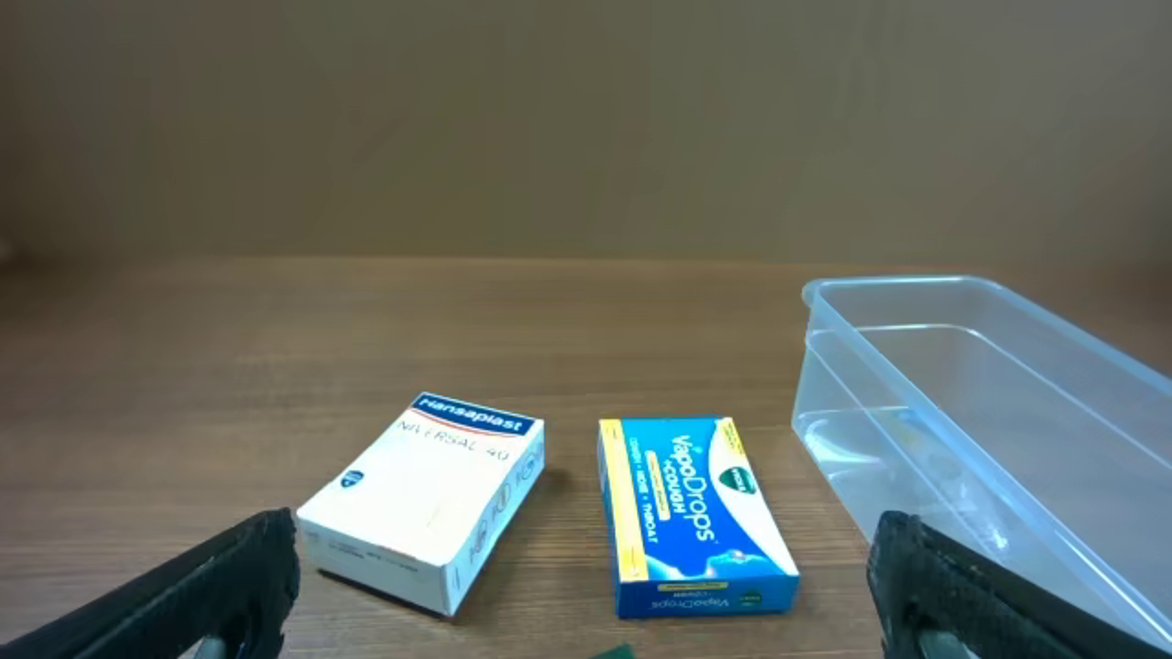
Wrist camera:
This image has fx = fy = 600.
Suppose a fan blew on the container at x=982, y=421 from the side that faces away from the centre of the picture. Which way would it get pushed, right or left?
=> left
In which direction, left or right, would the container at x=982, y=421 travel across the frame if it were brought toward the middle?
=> left
